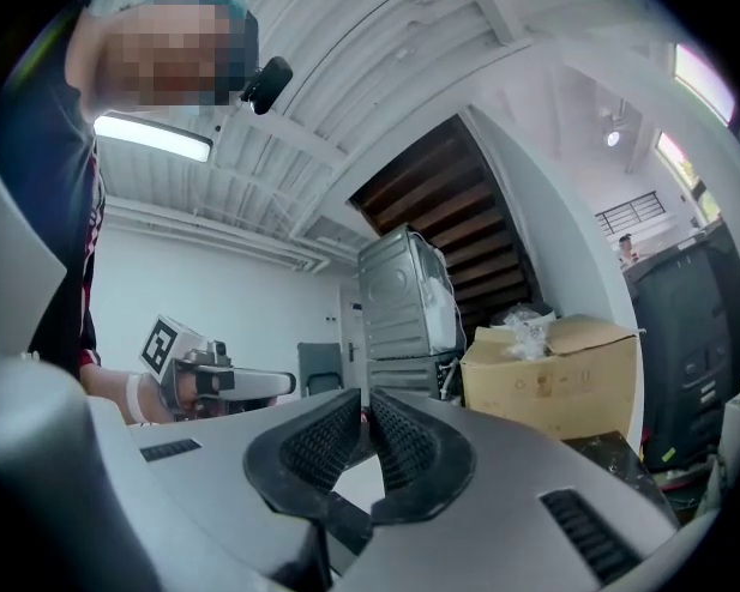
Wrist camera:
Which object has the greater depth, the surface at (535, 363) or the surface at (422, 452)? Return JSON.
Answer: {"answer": "surface at (535, 363)"}
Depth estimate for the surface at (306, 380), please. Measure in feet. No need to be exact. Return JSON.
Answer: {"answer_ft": 7}
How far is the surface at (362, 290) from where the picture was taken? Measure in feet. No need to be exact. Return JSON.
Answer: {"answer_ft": 4}
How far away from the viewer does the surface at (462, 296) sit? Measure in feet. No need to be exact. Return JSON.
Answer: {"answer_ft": 7}
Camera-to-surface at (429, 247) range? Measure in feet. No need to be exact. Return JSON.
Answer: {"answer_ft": 4}
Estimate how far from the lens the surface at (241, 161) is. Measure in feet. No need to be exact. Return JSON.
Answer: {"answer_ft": 4}
